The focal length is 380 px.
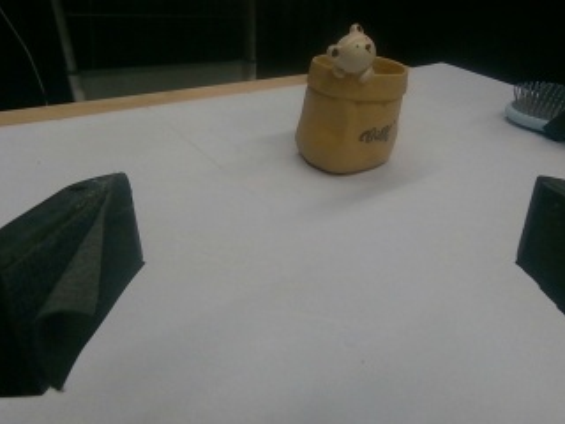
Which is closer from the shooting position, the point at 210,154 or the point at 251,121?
the point at 210,154

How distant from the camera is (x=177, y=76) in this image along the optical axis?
1743 mm

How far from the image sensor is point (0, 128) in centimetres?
34.2

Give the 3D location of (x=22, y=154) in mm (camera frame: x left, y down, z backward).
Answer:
(196, -43, -303)

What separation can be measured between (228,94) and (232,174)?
0.216 meters

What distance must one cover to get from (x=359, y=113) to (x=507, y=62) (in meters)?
1.072

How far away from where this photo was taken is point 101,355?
162 millimetres

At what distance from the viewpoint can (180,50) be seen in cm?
169.8

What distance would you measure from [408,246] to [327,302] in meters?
0.072

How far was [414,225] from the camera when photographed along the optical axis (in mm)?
250

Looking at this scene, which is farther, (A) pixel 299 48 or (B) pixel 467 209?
(A) pixel 299 48

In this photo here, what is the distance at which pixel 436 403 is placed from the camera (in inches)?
5.83

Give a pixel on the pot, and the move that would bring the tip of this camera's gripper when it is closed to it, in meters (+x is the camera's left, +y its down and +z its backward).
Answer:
(352, 113), offset (-0.038, -0.066, -0.167)

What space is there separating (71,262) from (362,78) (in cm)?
23.4

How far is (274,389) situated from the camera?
152 mm

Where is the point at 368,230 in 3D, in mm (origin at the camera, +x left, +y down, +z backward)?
(-55, 12, -243)

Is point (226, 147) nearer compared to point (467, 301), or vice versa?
point (467, 301)

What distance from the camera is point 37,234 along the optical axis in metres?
0.063
